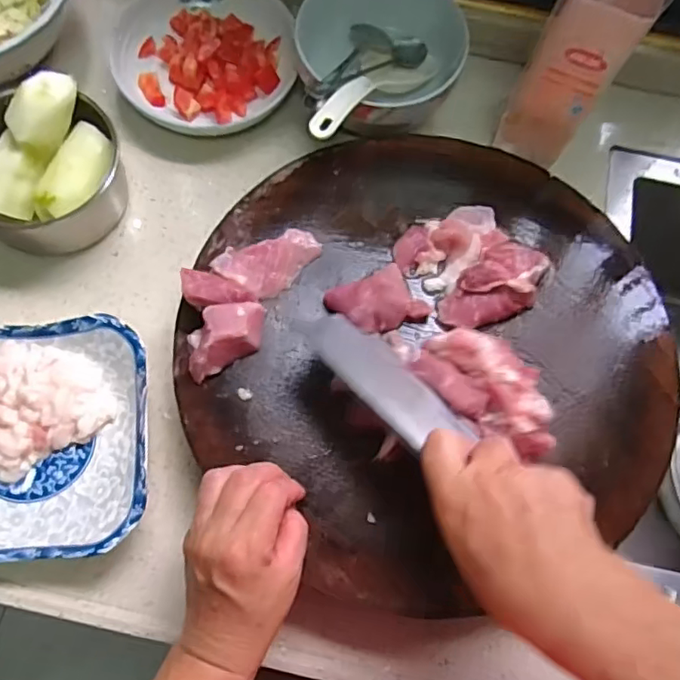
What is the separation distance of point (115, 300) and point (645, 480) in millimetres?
440

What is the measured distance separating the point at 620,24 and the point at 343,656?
0.484m

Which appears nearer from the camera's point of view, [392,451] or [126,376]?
[392,451]

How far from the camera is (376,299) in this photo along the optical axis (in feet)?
1.439

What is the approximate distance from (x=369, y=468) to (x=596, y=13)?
354 mm

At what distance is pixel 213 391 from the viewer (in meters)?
0.422

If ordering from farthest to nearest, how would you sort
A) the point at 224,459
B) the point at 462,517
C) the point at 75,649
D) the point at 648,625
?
the point at 75,649
the point at 224,459
the point at 462,517
the point at 648,625

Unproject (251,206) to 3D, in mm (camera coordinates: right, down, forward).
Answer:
(-74, -111, 493)

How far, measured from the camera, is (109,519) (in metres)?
0.403

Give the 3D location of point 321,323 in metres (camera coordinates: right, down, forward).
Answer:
(-0.014, -0.011, 0.413)

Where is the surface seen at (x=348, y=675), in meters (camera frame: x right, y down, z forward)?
(0.006, 0.237, 0.399)

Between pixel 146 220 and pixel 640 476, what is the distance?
454 millimetres

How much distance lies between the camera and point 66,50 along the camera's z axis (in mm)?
586

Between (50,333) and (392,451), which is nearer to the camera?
(392,451)

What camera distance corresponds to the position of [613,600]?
25.7cm

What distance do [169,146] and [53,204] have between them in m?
0.128

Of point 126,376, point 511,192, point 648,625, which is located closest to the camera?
point 648,625

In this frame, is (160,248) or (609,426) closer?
(609,426)

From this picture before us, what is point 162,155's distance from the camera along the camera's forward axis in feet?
1.807

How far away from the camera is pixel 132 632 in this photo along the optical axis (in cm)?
39.6

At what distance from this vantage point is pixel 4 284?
499mm

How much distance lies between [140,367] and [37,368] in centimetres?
8.0

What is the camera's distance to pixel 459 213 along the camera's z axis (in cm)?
48.4
